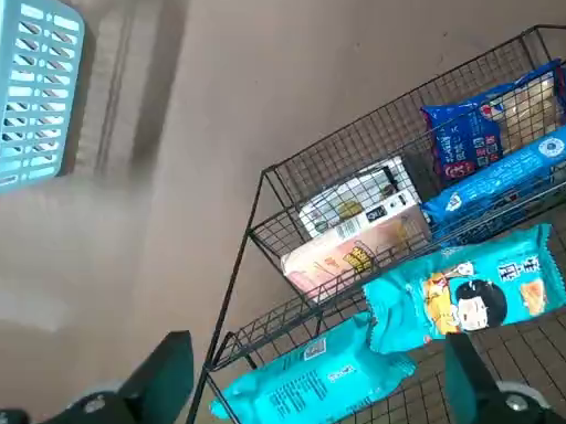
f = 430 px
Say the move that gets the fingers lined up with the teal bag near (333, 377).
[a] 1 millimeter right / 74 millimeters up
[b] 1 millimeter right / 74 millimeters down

b

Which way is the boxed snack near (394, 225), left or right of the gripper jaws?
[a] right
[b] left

a

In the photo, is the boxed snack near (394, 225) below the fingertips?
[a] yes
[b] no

b

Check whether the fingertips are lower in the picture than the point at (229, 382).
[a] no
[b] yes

a

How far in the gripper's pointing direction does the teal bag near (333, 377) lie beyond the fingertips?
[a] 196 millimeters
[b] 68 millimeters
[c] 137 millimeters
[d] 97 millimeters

d

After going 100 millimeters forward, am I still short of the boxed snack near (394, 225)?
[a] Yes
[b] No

a

